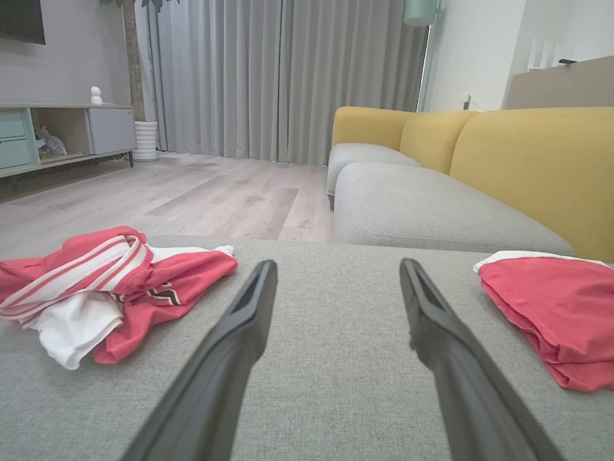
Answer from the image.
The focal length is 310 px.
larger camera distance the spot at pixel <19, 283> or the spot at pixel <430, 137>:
The spot at pixel <430, 137>.
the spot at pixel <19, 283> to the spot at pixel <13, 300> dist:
0.08 m.
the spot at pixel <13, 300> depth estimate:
0.28 m.
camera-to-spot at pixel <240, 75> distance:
3.55 m.
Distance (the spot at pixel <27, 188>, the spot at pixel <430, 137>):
2.57 m.
